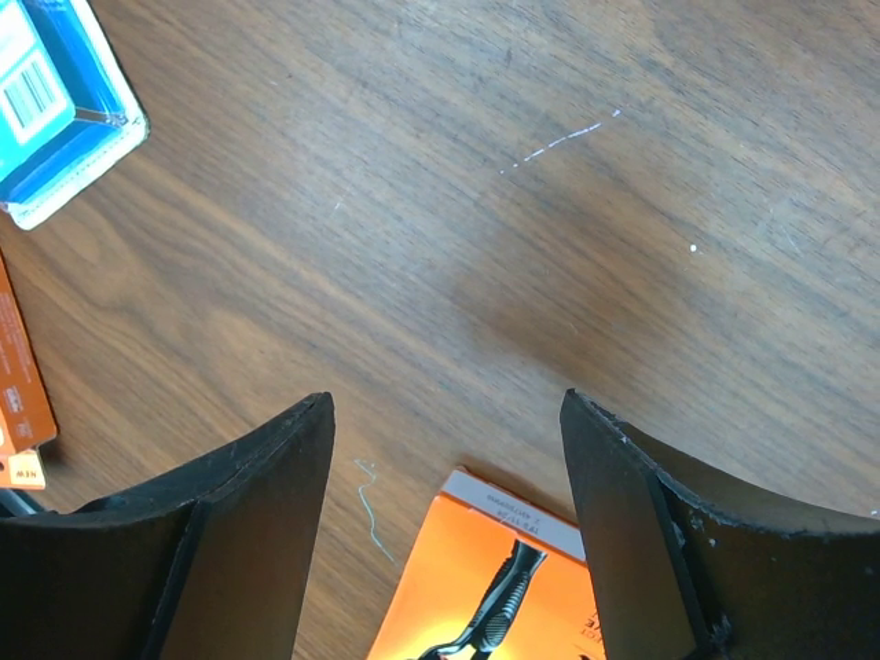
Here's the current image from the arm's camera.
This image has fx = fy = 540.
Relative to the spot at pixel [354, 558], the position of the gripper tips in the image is higher.
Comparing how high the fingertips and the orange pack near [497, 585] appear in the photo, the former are higher.
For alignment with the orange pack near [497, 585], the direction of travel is right.
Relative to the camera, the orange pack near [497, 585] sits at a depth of 21.4cm.
